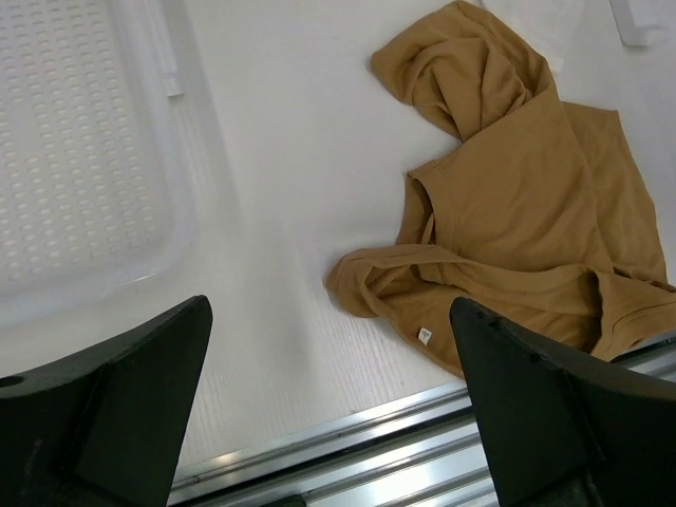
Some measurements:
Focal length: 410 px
(1) What's the 3D distance the surface at (259,418) to the surface at (198,398), in inches?
Solution: 2.1 in
(2) dist the surface at (392,348) to the surface at (63,170), in inches?
Solution: 12.7 in
(3) So is the surface at (259,418) further from the camera than 10 in, would you say?
Solution: Yes
(4) Which lies at the greater depth: the surface at (20,446) or the surface at (314,484)?
Solution: The surface at (314,484)
(5) Range to the surface at (63,170), in inches?
Solution: 13.8 in
(6) How far back from the lens is the surface at (96,132), in inches?
Solution: 14.1 in
